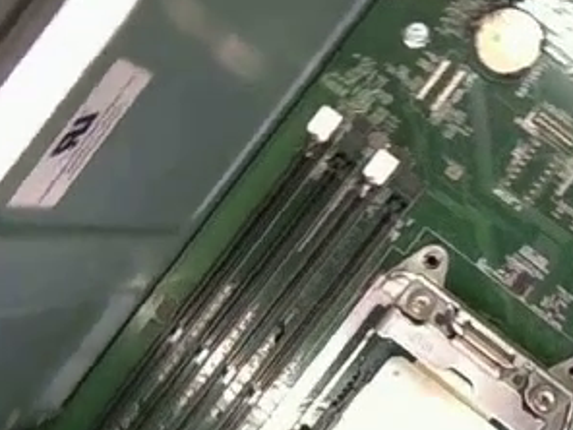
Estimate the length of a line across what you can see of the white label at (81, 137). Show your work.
Actual span ≈ 3.1 cm
Edge pixels: (27, 210), (136, 65)
Span in pixels = √((136 − 27)² + (210 − 65)²) = 181 px
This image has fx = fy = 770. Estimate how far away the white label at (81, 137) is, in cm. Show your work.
Distance from the camera = focal length × actual span / span in pixels = 770 × 3.1 / 181 = 13.2 cm
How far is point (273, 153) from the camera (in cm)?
23.7
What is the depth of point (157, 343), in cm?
23.4
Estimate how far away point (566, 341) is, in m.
0.235
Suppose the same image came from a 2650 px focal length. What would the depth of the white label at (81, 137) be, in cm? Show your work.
Distance from the camera = focal length × actual span / span in pixels = 2650 × 3.1 / 181 = 45.4 cm
